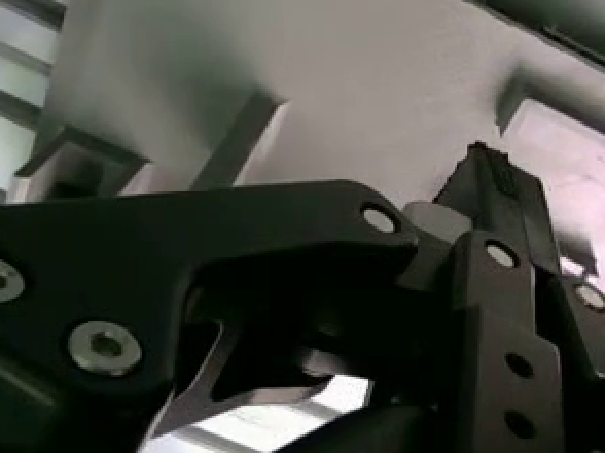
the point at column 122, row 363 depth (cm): 7.9
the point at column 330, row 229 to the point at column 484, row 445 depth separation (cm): 3.1
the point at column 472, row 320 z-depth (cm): 9.9
